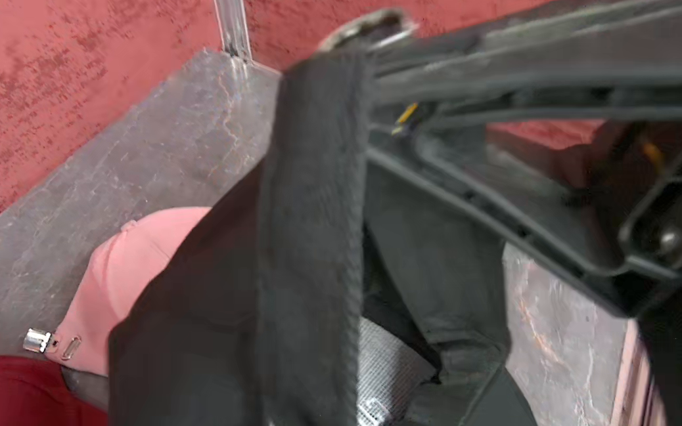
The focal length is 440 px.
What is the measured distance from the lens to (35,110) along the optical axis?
0.541 m

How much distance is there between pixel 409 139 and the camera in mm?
97

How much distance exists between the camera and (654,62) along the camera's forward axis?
7.8cm

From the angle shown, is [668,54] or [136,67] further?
[136,67]

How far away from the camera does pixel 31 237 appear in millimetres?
524

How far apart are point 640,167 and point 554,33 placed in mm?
35

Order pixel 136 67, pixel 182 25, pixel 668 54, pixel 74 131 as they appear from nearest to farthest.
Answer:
pixel 668 54, pixel 74 131, pixel 136 67, pixel 182 25

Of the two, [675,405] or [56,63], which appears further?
[56,63]

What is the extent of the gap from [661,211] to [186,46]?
746mm

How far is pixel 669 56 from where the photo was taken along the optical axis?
78 millimetres

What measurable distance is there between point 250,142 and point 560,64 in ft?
1.902

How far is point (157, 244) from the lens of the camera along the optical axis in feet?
1.416

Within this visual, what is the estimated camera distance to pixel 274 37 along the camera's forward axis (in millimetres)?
774

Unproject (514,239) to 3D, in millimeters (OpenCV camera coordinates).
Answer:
(41, 6, 107)

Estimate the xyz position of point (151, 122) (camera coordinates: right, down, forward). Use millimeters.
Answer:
(-278, -122, 652)

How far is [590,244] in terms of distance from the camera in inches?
4.12

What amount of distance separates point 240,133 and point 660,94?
0.602 metres

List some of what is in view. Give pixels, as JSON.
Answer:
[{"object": "metal buckle", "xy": [368, 26]}]
